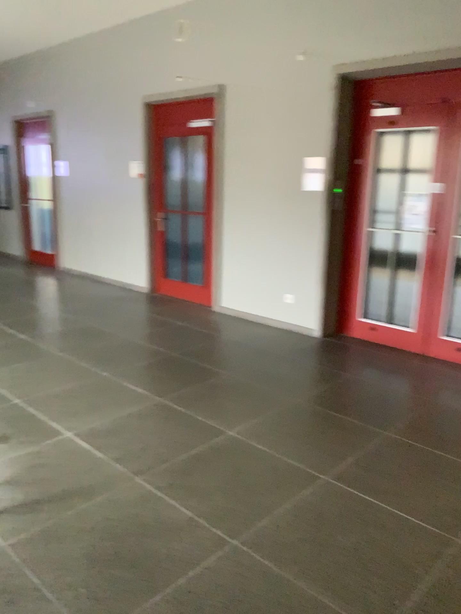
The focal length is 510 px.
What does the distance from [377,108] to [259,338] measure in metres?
2.35

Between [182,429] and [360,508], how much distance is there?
1.18 meters

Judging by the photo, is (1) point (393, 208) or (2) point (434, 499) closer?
(2) point (434, 499)

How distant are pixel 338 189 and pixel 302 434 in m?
2.53

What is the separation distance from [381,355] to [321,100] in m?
2.37

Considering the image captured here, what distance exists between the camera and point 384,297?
4879 millimetres

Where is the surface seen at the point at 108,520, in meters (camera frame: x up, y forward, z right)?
(-0.98, 2.29, -0.54)

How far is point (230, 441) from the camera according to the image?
9.87 feet

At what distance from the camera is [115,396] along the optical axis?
11.8ft

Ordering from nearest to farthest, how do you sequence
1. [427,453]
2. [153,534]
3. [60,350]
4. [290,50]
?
[153,534]
[427,453]
[60,350]
[290,50]

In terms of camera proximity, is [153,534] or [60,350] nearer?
[153,534]

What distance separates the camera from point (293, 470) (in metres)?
2.72

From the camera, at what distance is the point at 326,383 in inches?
153

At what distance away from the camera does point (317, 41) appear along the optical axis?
4.61 m

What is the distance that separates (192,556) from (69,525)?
1.90 feet

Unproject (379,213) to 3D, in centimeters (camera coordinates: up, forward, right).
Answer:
(80, 474, 138)

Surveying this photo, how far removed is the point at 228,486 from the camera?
256cm

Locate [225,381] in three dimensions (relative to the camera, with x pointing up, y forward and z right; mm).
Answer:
(-617, 3898, -29)

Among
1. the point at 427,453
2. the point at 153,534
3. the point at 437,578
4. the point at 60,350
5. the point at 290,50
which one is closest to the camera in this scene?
the point at 437,578

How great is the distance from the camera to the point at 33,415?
3283 mm

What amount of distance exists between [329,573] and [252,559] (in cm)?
30

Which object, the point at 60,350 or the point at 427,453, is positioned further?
the point at 60,350

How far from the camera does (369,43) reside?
14.1ft
